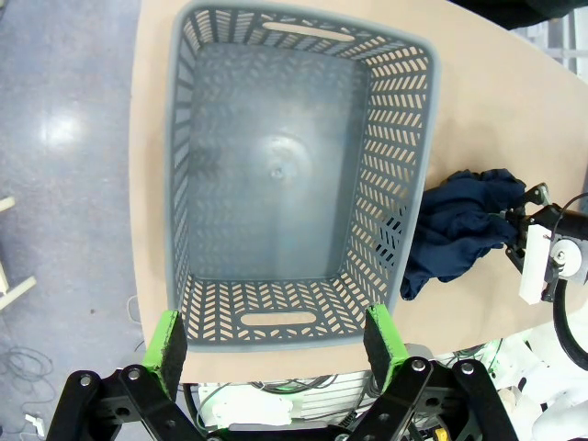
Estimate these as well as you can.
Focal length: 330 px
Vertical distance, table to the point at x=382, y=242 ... 8.3 cm.
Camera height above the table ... 37.3 cm.
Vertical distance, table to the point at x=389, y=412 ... 32.6 cm.
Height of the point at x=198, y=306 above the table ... 6.2 cm.
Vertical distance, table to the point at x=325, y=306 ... 6.7 cm.
